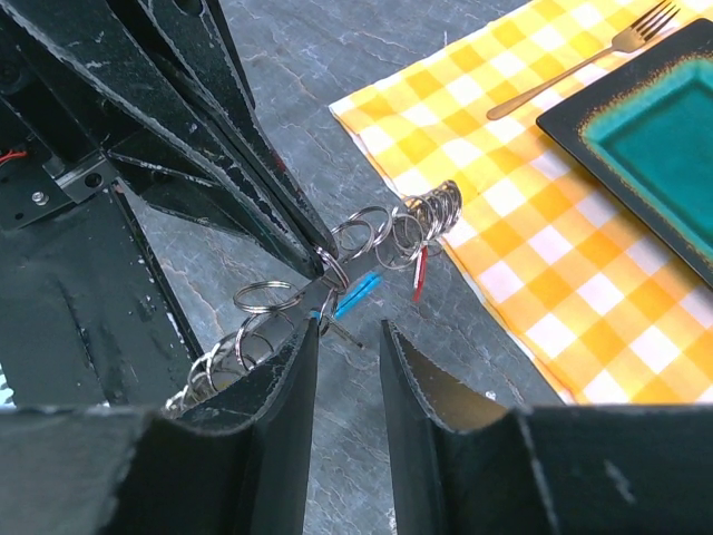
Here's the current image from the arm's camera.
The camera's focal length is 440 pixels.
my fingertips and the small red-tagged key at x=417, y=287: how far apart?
17.4cm.
